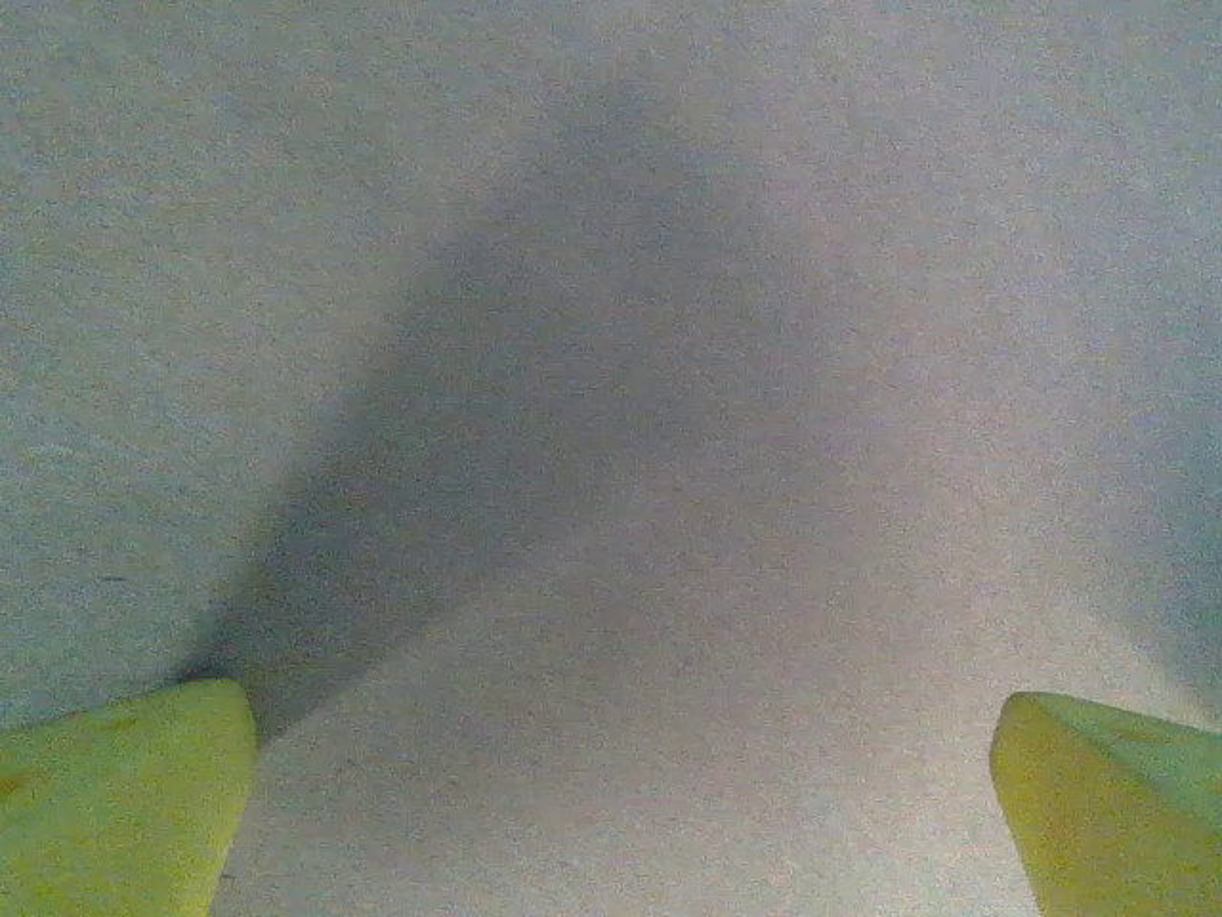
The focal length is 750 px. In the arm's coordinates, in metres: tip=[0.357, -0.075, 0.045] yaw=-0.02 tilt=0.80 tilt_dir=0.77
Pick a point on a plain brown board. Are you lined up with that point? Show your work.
Plain brown board: pixel (611, 384)
Spot straight below the gripper: (503, 680)
Error right in the picture ≈ 0.020 m
Error up in the picture ≈ 0.049 m
Picture right, in the arm's axes = (cos(yaw), sin(yaw)) = (cos(-0.02), sin(-0.02)) = (1.000, -0.020)
Picture up, in the arm's axes = (-sin(yaw), cos(yaw)) = (0.020, 1.000)
Move = error right × picture right + error up × picture up = 0.020 × (1.000, -0.020) + 0.049 × (0.020, 1.000) = (0.021, 0.049) m
Goal = tip + move = (0.357, -0.075) + (0.021, 0.049) = (0.378, -0.026) m
Distance to move = √(0.021² + 0.049²) = 0.053 m
Lined up (within 0.02 m)? 0.053 ≥ 0.02, so no
